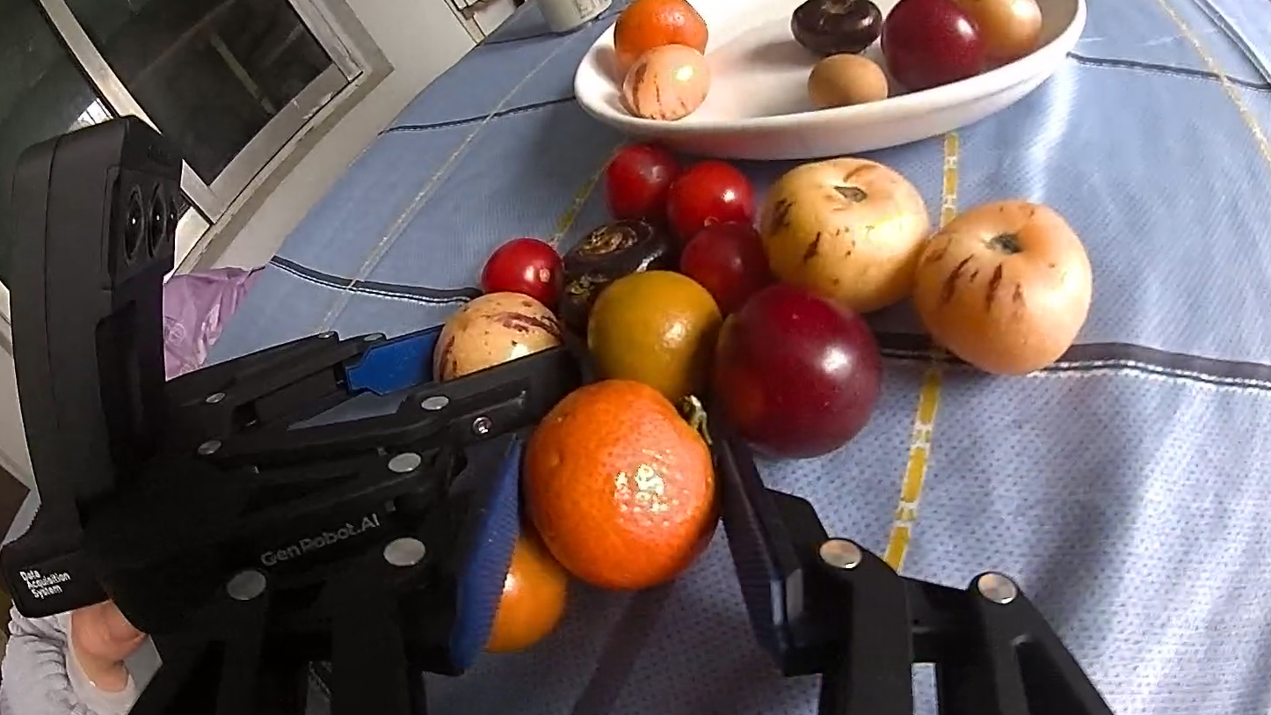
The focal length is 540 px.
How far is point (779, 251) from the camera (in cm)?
13.1
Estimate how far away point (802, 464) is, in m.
0.124
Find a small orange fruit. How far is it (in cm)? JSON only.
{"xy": [616, 475], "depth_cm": 9.7}
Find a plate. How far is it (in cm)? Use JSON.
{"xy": [758, 74], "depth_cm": 23.8}
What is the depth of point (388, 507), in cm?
9.5
